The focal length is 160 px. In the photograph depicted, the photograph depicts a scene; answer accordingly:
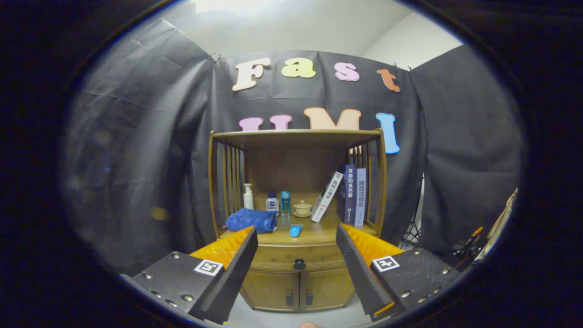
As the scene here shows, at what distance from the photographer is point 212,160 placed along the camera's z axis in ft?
1.443

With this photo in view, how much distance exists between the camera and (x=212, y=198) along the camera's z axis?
16.74 inches

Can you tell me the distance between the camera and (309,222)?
59.4 cm

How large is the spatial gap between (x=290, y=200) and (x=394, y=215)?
28.27 inches

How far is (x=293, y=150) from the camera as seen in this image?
0.792 meters

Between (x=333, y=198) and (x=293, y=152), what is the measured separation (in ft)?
1.110

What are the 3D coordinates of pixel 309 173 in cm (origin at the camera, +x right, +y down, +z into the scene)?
(9.0, 5.2, 78.1)

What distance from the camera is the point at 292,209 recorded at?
0.755m

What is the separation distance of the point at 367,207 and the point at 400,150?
0.612 metres

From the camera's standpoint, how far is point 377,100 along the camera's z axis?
34.37 inches

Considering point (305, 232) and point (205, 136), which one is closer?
point (305, 232)

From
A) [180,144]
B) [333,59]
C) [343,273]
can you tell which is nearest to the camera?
[343,273]

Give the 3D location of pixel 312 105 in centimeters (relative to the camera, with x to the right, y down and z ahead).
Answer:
(12.4, -40.2, 86.7)

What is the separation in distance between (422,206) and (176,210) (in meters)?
1.645

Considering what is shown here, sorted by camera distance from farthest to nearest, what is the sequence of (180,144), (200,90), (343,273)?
(200,90)
(180,144)
(343,273)

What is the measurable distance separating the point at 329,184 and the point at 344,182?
64 millimetres

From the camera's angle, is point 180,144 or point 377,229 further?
point 180,144

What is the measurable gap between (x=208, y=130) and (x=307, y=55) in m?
0.975

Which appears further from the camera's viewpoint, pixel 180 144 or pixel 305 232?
pixel 180 144

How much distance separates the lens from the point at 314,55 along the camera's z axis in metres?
0.925

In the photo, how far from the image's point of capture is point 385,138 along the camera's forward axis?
2.762 feet

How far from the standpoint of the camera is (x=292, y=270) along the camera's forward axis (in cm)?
37.8

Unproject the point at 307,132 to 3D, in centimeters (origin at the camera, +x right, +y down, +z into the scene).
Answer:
(4.7, -10.5, 44.6)
